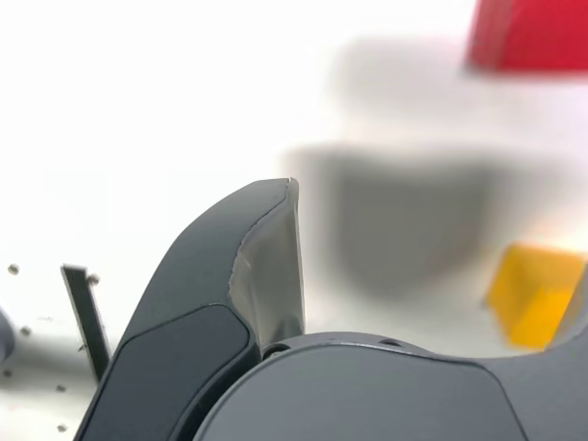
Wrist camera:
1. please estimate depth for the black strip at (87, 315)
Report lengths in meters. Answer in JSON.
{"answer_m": 0.294}
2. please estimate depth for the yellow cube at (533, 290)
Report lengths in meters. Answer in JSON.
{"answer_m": 0.189}
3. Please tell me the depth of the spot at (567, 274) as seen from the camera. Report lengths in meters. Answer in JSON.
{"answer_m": 0.195}
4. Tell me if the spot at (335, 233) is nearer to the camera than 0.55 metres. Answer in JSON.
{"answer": true}
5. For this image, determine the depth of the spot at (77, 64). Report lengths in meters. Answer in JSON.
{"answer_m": 0.201}
